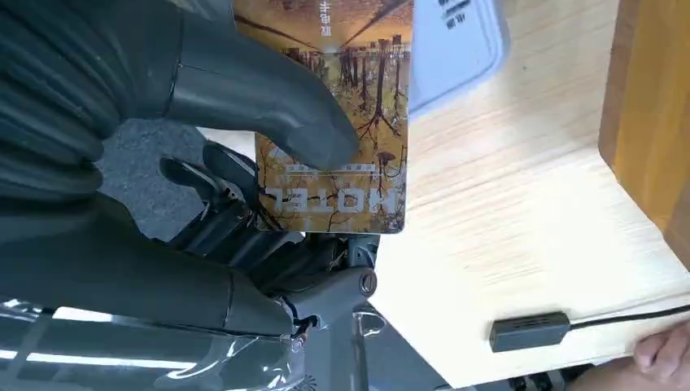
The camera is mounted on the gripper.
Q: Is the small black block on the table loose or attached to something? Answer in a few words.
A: Attached to a black cable
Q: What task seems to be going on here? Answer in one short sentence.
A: A black robot hand is holding a hotel card over the edge of a table.
Q: Distance of the card at pixel x=377, y=130 from camera < 5 centimeters? Write 1 for yes and 0 for no.
A: 0
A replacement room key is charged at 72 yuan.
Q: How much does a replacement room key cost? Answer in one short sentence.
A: A replacement room key costs 72 yuan.
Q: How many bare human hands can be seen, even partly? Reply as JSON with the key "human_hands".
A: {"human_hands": 1}
